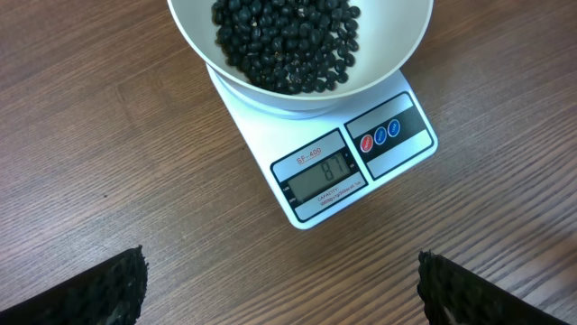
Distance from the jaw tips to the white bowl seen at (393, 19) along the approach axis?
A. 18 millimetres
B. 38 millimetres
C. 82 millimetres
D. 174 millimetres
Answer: D
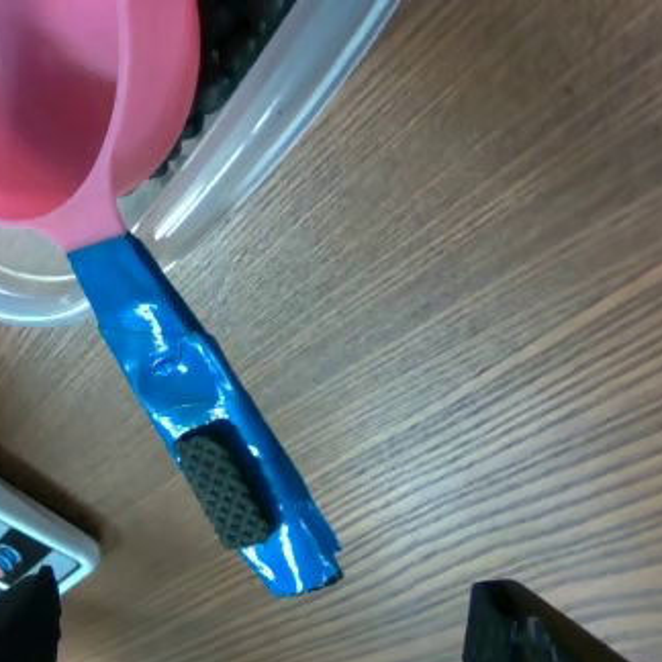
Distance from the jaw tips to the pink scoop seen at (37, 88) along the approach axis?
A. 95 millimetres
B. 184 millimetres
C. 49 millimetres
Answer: A
